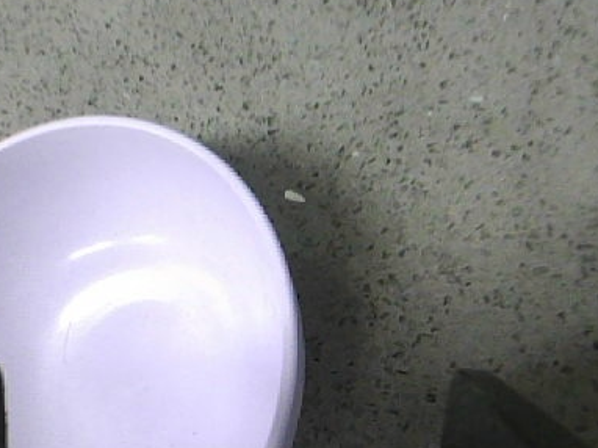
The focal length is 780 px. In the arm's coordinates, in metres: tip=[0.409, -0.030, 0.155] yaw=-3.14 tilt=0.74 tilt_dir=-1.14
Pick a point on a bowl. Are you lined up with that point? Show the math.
Bowl: at (96, 256)
Where the gripper would land, going straight down: (289, 435)
Gap right in the image ~ -0.070 m
Gap up in the image ~ 0.052 m
Image right, in the arm's axes = (cos(yaw), sin(yaw)) = (cos(-3.14), sin(-3.14)) = (-1.000, -0.002)
Image up, in the arm's axes = (-sin(yaw), cos(yaw)) = (0.002, -1.000)
Move = gap right * image right + gap up * image up = -0.070 * (-1.000, -0.002) + 0.052 * (0.002, -1.000) = (0.070, -0.052) m
Goal = tip + move = (0.409, -0.030) + (0.070, -0.052) = (0.479, -0.082) m
Length of the move = sqrt(0.070**2 + (-0.052)**2) = 0.087 m
Lined up (within 0.02 m)? 0.087 >= 0.02, so no
